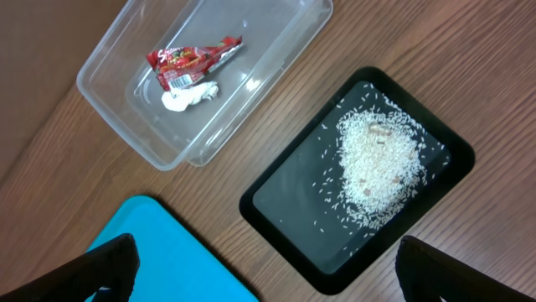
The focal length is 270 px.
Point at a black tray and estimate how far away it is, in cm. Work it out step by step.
Pixel: (330, 254)
Endpoints: (281, 254), (425, 108)
Span in the image = √((425 − 281)² + (254 − 108)²) = 205 px
Real span ≈ 29.3 cm
Distance = focal length × real span / span in the image = 270 × 29.3 / 205 = 38.6 cm
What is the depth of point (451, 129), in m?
0.368
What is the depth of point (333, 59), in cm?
39.8
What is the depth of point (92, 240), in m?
0.488
